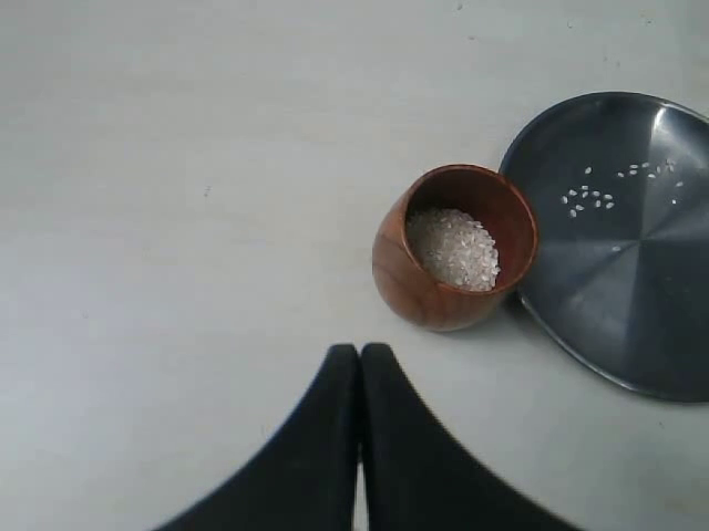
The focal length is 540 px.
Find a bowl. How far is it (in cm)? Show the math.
Pixel: (429, 303)
Endpoints: (392, 310), (512, 184)
Size in the image = √((512 - 392)² + (310 - 184)²) = 174 px
Actual size ≈ 8.8 cm
Depth = focal length · actual size / size in the image = 540 · 8.8 / 174 = 27.3 cm
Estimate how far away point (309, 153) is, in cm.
34.4
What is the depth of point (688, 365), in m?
0.319
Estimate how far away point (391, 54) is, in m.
0.382
